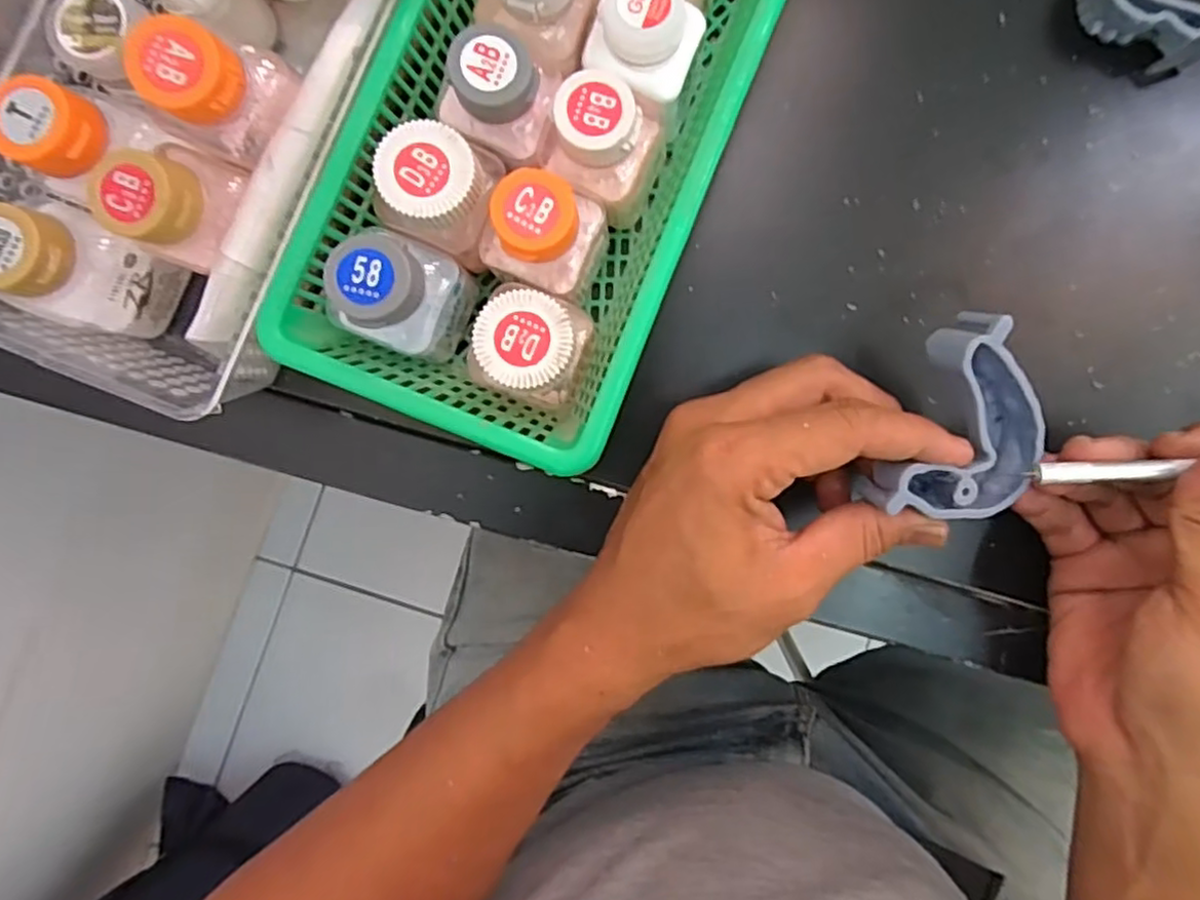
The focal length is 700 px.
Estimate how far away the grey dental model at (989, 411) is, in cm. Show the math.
Opposite edges: (964, 311), (964, 520)
Real span ≈ 7.8 cm
Apparent span = 520 - 311 = 209 px
Distance = focal length · real span / apparent span = 700 · 7.8 / 209 = 26.1 cm
